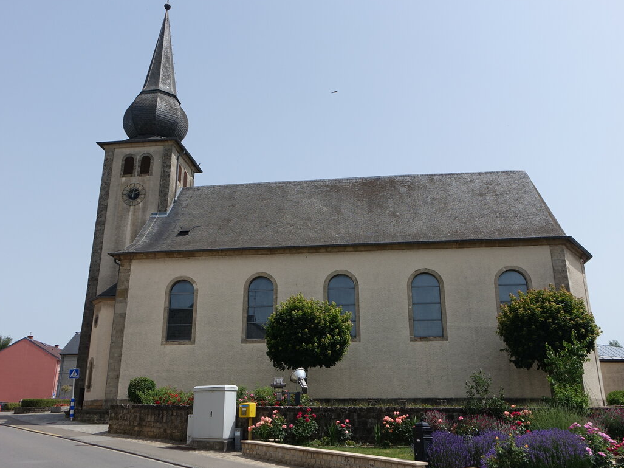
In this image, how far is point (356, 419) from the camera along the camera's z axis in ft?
47.3

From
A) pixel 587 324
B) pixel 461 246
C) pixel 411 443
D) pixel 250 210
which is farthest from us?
pixel 250 210

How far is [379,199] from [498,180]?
5.69 m

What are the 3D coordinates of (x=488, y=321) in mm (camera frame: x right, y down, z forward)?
(6669, 3288, 22028)

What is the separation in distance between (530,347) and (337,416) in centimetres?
822

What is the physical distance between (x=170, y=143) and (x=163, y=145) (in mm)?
369

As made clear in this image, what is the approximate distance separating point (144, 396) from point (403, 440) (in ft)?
37.1

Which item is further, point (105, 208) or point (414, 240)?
point (105, 208)

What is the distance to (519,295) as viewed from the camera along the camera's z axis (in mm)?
20875

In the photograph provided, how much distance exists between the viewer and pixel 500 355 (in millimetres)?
21437

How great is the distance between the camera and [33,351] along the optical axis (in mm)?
62800

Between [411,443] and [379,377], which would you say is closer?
[411,443]

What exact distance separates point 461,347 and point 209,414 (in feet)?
33.7

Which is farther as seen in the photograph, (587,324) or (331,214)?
(331,214)

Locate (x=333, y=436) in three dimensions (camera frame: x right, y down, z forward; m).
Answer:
(0.52, 4.94, 14.32)

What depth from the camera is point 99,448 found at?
15455 millimetres

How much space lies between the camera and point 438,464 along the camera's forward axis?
1051 centimetres

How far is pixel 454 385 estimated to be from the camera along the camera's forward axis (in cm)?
2138

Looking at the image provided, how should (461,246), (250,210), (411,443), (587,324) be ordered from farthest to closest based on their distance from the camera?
1. (250,210)
2. (461,246)
3. (587,324)
4. (411,443)

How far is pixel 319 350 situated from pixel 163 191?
1338 cm

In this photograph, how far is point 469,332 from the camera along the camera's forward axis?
2197 cm

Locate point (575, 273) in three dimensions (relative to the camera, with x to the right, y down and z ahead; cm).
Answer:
(1061, 160, 2353)

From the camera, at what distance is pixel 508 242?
22.7 meters
